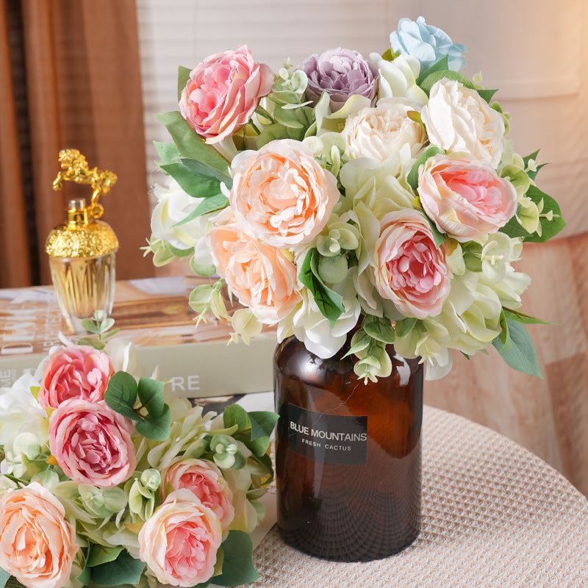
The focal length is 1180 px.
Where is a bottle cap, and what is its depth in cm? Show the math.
Pixel: (80, 214)
Edges: (81, 256), (82, 155)
Size in the image = sqrt((82 - 81)**2 + (256 - 155)**2) = 101 px
Actual size ~ 8.7 cm
Depth = focal length * actual size / size in the image = 1180 * 8.7 / 101 = 101.6 cm
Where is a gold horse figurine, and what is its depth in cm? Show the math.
Pixel: (84, 176)
Edges: (59, 153), (104, 209)
Size in the image = sqrt((104 - 59)**2 + (209 - 153)**2) = 72 px
Actual size ~ 6.1 cm
Depth = focal length * actual size / size in the image = 1180 * 6.1 / 72 = 100.0 cm
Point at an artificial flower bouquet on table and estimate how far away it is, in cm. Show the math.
Pixel: (354, 202)
Edges: (160, 120), (528, 275)
Size in the image = sqrt((528 - 160)**2 + (275 - 120)**2) = 399 px
Actual size ~ 22.2 cm
Depth = focal length * actual size / size in the image = 1180 * 22.2 / 399 = 65.7 cm
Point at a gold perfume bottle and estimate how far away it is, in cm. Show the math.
Pixel: (83, 245)
Edges: (76, 149), (83, 330)
Size in the image = sqrt((83 - 76)**2 + (330 - 149)**2) = 181 px
Actual size ~ 15.5 cm
Depth = focal length * actual size / size in the image = 1180 * 15.5 / 181 = 101.0 cm
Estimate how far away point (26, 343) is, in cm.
97.5
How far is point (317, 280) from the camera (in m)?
0.65
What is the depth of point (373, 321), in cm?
66.8
